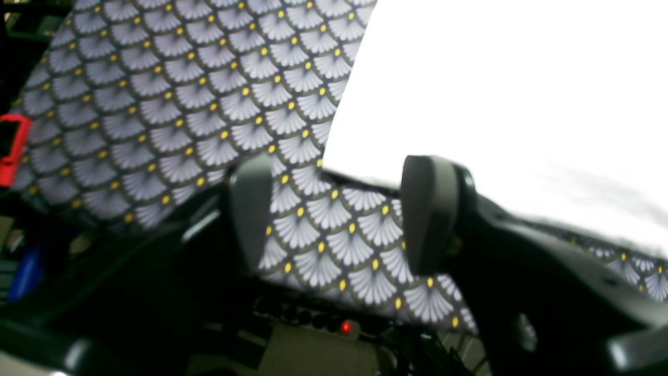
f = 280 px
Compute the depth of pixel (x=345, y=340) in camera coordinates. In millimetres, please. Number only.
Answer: 876
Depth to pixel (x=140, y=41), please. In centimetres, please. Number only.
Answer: 24.0
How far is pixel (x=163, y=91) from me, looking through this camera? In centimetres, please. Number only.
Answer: 22.9
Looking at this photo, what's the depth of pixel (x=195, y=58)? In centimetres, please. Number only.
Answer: 23.7
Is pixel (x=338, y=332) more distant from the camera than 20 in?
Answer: Yes
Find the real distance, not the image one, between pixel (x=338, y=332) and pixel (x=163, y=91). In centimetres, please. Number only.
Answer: 83.8
